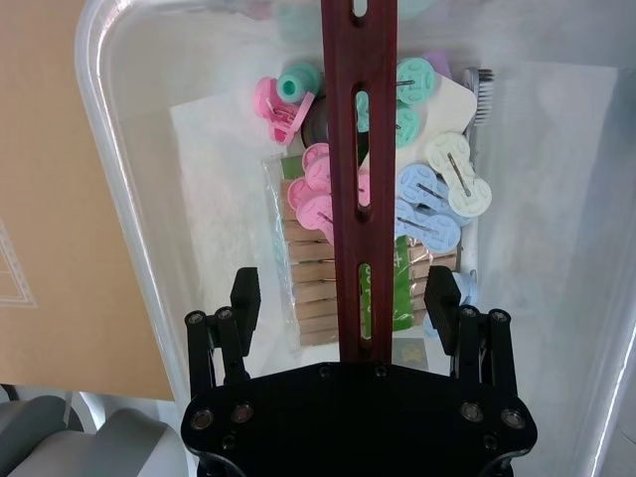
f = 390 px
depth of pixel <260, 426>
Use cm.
Approximately 10.6 cm
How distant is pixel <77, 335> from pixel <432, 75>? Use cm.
Approximately 47.1 cm
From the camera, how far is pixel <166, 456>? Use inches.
Approximately 20.8 in
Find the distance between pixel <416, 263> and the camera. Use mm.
Approximately 269 mm
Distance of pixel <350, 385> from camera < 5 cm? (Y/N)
N
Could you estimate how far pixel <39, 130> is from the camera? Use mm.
Approximately 353 mm
